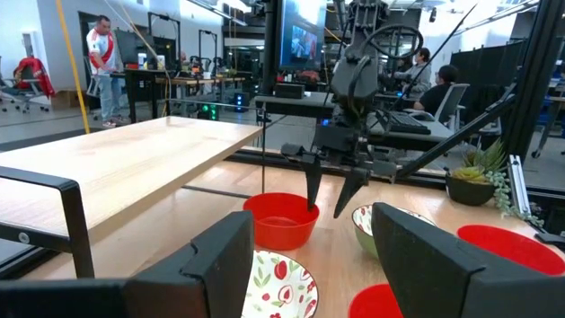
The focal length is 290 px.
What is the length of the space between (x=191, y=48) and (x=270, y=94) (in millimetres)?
4237

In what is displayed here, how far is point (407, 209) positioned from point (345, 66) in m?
0.336

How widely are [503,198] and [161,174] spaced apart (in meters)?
0.669

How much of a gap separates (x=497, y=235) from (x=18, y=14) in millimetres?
6539

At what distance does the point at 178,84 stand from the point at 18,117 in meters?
2.674

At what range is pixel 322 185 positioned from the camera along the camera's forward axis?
67.5 centimetres

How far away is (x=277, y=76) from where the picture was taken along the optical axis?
117.4 cm

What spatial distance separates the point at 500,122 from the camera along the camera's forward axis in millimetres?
666

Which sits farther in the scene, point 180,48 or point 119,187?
point 180,48

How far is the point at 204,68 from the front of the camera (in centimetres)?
483.7

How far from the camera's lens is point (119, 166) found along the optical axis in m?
0.291

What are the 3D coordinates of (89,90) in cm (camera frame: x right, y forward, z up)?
(-317.8, 476.9, 113.1)

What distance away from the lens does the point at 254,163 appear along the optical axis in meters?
0.794

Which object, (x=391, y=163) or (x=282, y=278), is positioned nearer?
(x=282, y=278)

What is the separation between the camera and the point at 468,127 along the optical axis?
675 millimetres

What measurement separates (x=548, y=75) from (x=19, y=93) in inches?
257.94

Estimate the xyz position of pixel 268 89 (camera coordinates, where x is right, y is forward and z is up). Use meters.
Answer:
(-0.059, 1.190, 0.283)

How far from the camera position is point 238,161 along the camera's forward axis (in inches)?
31.73

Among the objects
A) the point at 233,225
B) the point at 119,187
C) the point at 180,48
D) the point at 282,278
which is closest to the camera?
the point at 233,225

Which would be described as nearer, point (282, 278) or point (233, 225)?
point (233, 225)

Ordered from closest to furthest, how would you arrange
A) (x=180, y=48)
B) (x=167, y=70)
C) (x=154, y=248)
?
1. (x=154, y=248)
2. (x=167, y=70)
3. (x=180, y=48)

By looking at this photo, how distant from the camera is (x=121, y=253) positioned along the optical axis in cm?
38.8

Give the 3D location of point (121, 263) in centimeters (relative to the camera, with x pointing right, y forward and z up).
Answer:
(-20.6, 36.8, -13.4)
